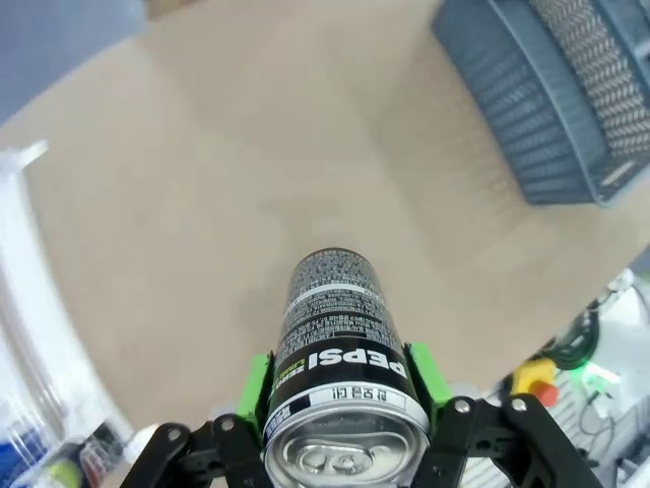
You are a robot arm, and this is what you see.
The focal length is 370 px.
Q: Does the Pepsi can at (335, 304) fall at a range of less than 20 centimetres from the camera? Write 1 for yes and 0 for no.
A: 1
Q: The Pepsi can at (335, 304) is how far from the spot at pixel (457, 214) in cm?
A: about 29.6 centimetres
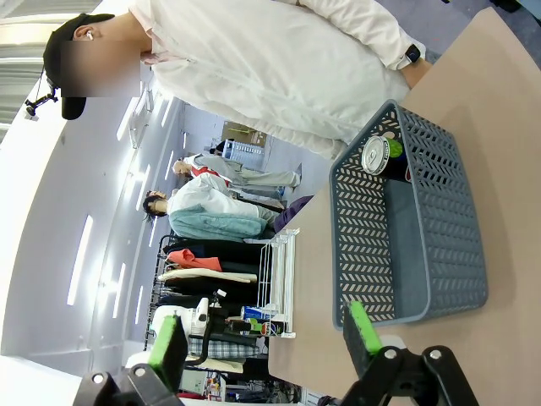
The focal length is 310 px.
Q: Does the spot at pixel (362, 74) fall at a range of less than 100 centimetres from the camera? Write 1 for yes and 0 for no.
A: 1
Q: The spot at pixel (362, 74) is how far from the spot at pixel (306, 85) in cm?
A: about 12.1 centimetres
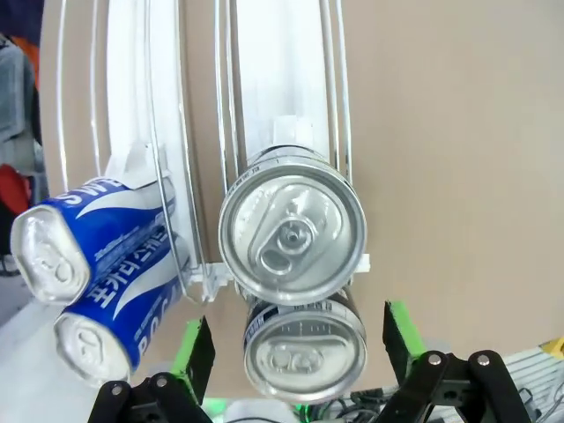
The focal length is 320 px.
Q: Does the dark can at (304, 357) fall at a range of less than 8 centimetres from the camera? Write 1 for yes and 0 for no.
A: 0
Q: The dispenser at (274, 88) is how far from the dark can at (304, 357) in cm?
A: about 19.1 centimetres
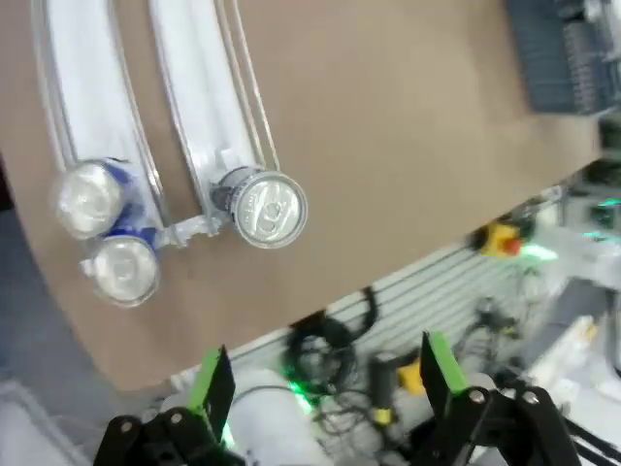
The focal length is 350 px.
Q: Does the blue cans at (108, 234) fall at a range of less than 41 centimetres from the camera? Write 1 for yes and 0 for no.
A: 1
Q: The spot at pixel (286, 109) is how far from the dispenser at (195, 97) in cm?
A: about 10.5 centimetres
